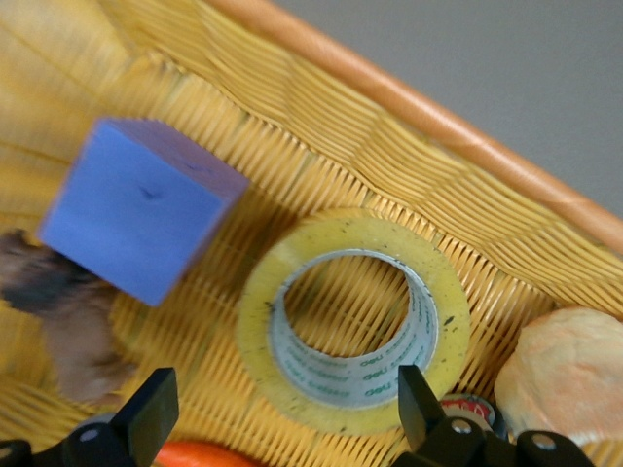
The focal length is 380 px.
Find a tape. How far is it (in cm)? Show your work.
Location: (336, 394)
Edge pixels: (269, 398), (437, 251)
Apparent span = √((437 − 269)² + (398 − 251)²) = 223 px
Physical span ≈ 11.0 cm
Depth = focal length × physical span ÷ apparent span = 380 × 11.0 ÷ 223 = 18.7 cm
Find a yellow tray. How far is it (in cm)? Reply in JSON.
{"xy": [323, 130], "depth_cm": 18.8}
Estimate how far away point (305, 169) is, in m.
0.213
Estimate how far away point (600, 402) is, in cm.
18.0
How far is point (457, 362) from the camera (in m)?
0.182
